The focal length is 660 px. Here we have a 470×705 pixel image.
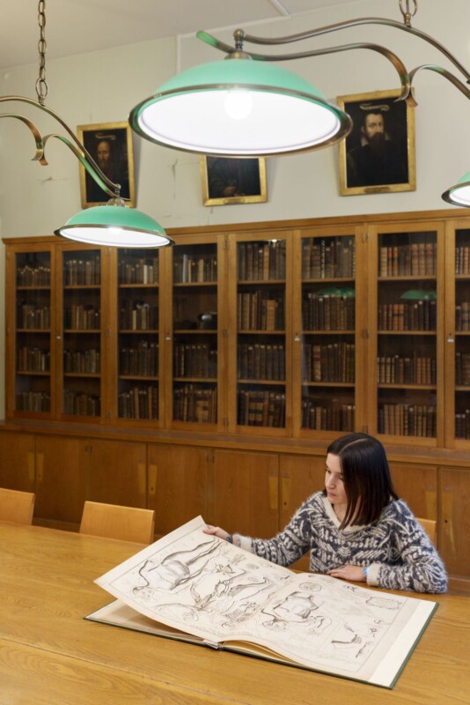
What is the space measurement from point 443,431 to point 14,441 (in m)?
3.06

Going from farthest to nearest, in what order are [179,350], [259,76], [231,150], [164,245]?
[179,350] → [164,245] → [231,150] → [259,76]

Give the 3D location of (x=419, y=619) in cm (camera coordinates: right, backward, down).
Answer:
(46, -167, 67)

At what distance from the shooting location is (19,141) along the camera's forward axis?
5.23 metres

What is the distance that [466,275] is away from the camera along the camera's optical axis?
3822mm

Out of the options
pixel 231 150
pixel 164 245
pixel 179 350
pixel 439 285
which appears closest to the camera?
pixel 231 150

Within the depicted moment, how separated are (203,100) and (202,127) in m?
0.07

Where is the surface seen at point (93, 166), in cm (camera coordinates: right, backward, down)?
(-49, -228, -64)

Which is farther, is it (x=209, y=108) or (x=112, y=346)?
(x=112, y=346)

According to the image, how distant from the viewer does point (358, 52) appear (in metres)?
4.13

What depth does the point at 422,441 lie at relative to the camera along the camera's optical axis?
3.90m

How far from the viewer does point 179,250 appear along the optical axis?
4594 mm

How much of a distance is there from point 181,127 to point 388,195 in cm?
287

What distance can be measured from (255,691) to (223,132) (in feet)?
3.87

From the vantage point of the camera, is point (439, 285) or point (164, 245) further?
point (439, 285)

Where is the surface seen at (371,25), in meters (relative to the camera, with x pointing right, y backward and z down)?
(0.84, -4.04, -1.99)

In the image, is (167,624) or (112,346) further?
(112,346)

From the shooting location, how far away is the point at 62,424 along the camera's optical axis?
16.1ft

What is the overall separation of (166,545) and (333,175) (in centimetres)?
295

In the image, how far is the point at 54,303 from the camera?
497 cm

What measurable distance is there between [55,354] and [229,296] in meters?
1.46

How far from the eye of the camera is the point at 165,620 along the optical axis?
161 cm

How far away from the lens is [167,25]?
4.47 metres
